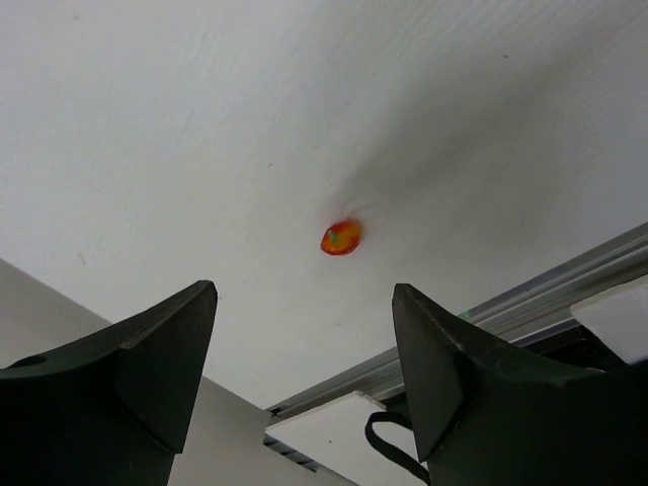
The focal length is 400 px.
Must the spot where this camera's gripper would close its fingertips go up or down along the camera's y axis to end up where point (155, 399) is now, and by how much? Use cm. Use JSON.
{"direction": "down", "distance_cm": 2.1}

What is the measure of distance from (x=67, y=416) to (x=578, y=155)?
0.219 meters

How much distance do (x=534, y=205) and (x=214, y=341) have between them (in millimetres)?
310

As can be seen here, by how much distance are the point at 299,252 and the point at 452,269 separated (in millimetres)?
103

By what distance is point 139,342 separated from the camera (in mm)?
88

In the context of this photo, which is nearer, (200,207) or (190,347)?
(190,347)

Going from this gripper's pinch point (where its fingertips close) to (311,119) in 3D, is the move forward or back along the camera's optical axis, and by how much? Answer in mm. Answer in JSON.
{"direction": "forward", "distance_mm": 62}

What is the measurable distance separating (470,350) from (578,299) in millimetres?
209

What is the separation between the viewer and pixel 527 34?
161 mm

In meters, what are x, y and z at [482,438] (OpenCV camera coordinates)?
(0.029, 0.033, 0.068)

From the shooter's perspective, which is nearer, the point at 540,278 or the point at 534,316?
the point at 540,278

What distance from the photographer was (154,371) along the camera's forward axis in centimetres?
9.6

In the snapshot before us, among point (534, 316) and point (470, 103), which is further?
point (534, 316)

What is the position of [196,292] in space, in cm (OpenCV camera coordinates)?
(-3.9, 1.5, 13.1)

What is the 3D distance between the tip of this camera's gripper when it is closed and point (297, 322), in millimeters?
194

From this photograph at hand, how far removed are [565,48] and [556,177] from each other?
0.204 ft

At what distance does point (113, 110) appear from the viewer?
240 millimetres

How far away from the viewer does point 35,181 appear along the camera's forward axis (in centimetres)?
30.2

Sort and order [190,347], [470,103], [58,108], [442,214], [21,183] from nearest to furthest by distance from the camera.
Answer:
[190,347] < [470,103] < [442,214] < [58,108] < [21,183]

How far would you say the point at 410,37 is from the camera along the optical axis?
0.569 feet

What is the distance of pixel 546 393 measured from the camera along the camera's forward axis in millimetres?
49

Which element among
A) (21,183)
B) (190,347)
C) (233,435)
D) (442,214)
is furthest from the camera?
(233,435)

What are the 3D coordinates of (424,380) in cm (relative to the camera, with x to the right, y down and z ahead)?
(2.9, 3.5, 10.5)

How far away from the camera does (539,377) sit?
0.062 meters

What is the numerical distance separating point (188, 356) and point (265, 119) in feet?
0.466

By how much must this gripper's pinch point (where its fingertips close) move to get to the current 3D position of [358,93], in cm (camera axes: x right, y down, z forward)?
(2.6, -9.2, 4.6)

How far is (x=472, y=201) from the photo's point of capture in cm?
21.9
